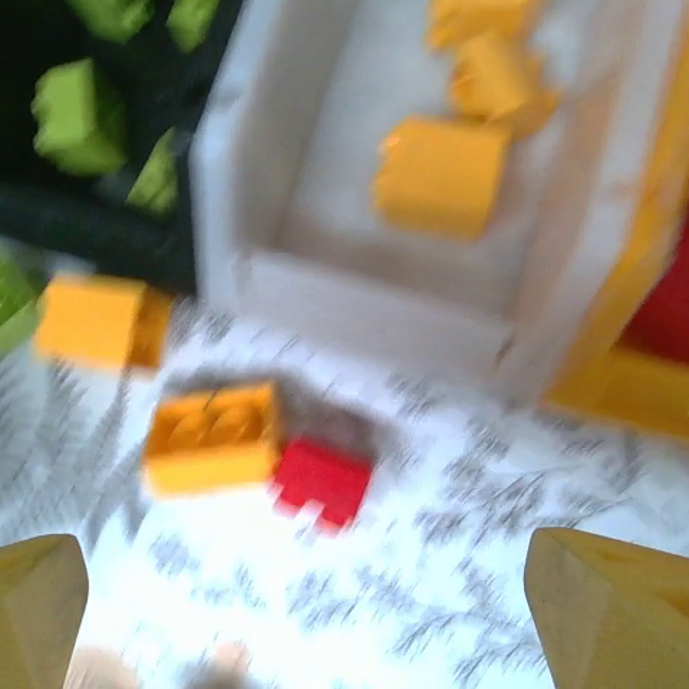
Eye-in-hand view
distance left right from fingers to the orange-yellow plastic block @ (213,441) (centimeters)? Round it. Lining my fingers up with the orange-yellow plastic block @ (213,441) takes a sideways move of 3 centimetres left.
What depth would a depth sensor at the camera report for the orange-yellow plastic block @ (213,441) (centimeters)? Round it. Seen from the camera, the orange-yellow plastic block @ (213,441) lies at a depth of 20 centimetres.
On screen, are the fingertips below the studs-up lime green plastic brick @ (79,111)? Yes.
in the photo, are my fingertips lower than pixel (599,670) No.
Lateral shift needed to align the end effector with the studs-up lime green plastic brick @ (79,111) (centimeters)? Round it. With respect to the gripper tips, the lateral displacement of the studs-up lime green plastic brick @ (79,111) is 9 centimetres left.
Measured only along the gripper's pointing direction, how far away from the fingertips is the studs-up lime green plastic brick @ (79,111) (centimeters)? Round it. Looking down the gripper's axis, the fingertips are behind the studs-up lime green plastic brick @ (79,111) by 17 centimetres.
